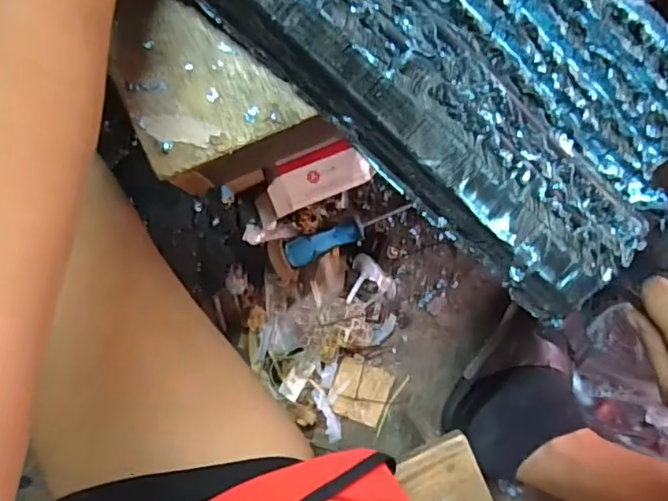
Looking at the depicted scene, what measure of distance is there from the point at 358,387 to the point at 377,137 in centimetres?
40.4

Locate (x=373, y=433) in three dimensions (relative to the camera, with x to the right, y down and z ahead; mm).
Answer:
(47, 219, 678)

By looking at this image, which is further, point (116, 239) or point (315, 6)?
point (116, 239)

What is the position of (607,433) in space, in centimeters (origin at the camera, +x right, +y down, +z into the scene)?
(29.8, 19.9, 62.0)

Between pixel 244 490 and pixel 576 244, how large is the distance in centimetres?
27.5

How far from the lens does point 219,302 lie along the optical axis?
0.66 m

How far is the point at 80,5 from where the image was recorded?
0.729 ft

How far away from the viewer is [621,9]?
0.33 m

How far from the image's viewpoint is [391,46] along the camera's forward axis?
0.32m

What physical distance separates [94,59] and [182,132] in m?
0.10

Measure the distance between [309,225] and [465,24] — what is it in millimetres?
368

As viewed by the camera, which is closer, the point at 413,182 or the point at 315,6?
the point at 315,6

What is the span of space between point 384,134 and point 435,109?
33mm

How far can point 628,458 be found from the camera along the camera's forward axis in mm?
498

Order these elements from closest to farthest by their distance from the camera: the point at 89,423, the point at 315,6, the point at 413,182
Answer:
the point at 315,6, the point at 413,182, the point at 89,423

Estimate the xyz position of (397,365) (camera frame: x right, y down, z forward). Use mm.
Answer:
(75, 137, 673)

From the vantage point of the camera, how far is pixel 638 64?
0.33 meters

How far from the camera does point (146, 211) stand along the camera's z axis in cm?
64.5

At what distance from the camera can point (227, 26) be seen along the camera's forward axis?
0.33 m

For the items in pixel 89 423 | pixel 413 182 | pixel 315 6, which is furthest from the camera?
pixel 89 423

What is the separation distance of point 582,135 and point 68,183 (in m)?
0.29

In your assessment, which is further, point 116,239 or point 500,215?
point 116,239

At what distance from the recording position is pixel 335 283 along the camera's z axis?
0.65 meters
